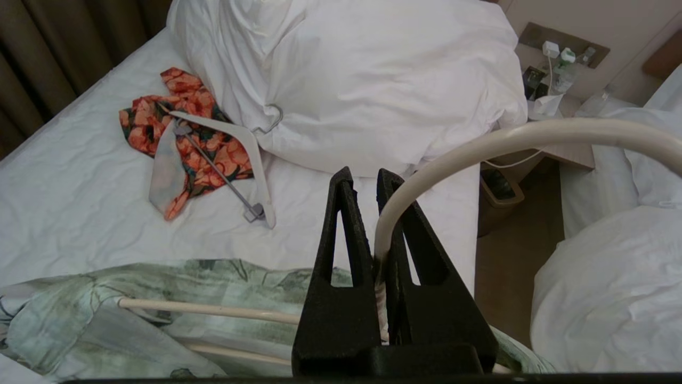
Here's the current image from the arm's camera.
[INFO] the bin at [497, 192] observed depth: 149.7 centimeters
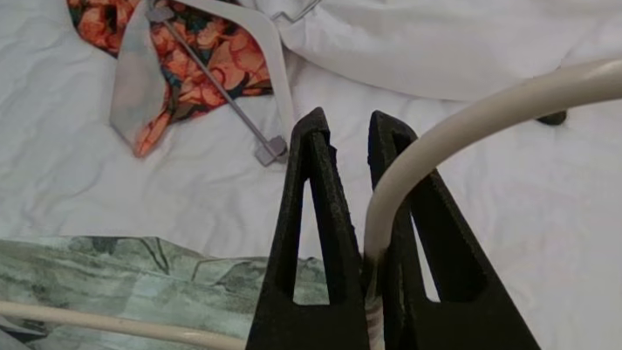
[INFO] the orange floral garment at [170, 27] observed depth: 92.9 centimeters
